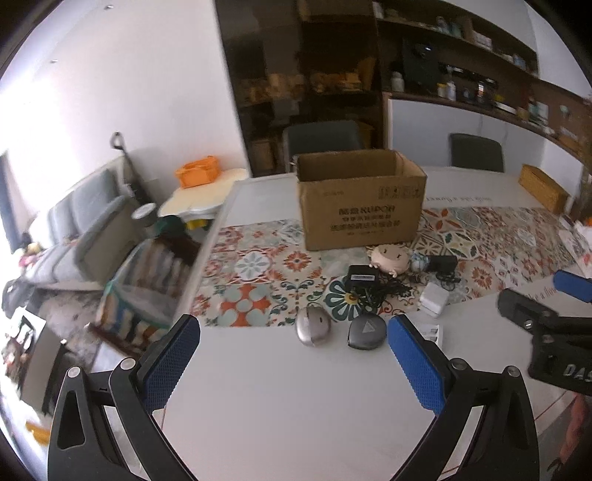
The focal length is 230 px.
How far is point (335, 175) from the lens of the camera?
47.8 cm

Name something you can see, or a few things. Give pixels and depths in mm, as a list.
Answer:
- cardboard box [361, 207]: 376 mm

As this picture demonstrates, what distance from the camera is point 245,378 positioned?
0.918 ft

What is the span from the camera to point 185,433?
0.700ft

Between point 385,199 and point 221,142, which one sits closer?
point 385,199

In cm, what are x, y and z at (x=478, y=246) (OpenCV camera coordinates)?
(41.6, -1.1, 38.9)

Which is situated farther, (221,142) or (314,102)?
(221,142)

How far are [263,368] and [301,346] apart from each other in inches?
2.50

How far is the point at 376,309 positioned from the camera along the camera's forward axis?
0.33m

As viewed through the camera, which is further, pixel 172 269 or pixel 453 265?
pixel 172 269

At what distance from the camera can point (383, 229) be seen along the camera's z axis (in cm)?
40.7

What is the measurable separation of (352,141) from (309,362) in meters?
1.00

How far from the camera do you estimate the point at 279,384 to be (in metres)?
0.27

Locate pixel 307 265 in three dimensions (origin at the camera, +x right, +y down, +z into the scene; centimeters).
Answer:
(2.6, 2.7, 42.9)

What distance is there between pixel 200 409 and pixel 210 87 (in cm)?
176.5

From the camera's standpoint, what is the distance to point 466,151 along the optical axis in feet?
2.23

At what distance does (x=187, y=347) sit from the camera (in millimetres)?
91

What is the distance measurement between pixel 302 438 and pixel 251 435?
65 millimetres
